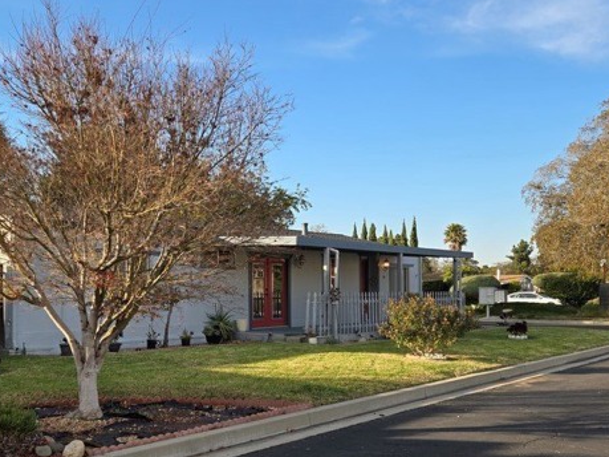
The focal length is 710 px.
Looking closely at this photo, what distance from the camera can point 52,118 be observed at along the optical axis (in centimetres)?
706

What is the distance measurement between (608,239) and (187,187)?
3751cm

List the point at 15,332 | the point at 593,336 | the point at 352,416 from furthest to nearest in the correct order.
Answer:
the point at 593,336 → the point at 15,332 → the point at 352,416

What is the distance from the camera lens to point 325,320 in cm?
1938

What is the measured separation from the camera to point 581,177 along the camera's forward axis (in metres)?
43.4

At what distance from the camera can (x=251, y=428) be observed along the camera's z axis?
7.56 metres

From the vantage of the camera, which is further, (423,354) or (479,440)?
(423,354)

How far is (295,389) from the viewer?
1021 centimetres

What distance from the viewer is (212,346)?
17165mm

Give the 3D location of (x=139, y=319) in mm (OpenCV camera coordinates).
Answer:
(-4040, 2225, 16890)

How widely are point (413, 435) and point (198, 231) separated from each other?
3.30 meters

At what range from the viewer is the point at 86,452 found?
6.07m

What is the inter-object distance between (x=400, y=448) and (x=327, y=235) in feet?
66.7

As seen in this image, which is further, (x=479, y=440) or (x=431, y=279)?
(x=431, y=279)

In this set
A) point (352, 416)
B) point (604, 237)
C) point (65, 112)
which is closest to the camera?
point (65, 112)

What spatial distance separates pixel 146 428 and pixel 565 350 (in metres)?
13.7

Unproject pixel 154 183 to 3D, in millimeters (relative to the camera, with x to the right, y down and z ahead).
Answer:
(-1521, -452, 7076)

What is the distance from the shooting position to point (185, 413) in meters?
8.30

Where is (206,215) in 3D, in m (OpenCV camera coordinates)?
(-1.06, -0.14, 7.58)

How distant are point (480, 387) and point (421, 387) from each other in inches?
61.8

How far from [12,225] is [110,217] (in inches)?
45.8

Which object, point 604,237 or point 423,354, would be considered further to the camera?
point 604,237

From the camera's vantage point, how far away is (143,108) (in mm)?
7190
